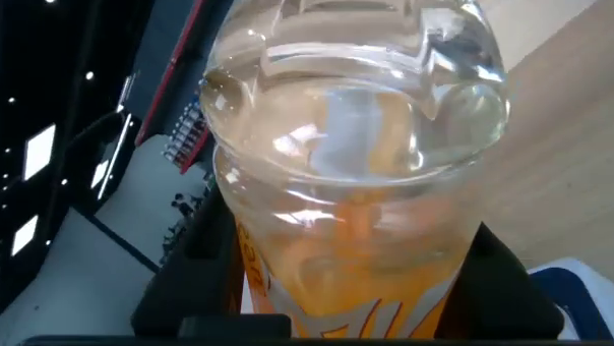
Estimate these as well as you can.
For the spot at pixel (501, 12) and the spot at pixel (570, 273), whose distance to the camera is larger?
The spot at pixel (501, 12) is the more distant one.
What's the camera depth reading for the spot at pixel (607, 61)? In m, please.
Close to 0.31 meters.
Give me the direct distance from the spot at pixel (570, 273) to the spot at pixel (501, 12). In m, please.
~0.31 meters
distance from the spot at pixel (555, 7) to the spot at pixel (556, 286)? In m, please.
Around 0.32 meters, point to point.
Give me the depth of the spot at pixel (556, 286). In m, please.
About 0.17 meters.
